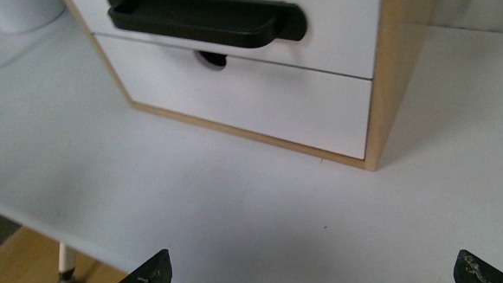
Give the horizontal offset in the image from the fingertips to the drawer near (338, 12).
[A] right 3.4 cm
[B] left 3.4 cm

[A] right 3.4 cm

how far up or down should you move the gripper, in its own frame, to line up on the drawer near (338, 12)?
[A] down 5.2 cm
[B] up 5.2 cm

[B] up 5.2 cm

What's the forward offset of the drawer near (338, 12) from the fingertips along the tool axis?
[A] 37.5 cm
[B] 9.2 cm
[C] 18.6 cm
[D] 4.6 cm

[C] 18.6 cm

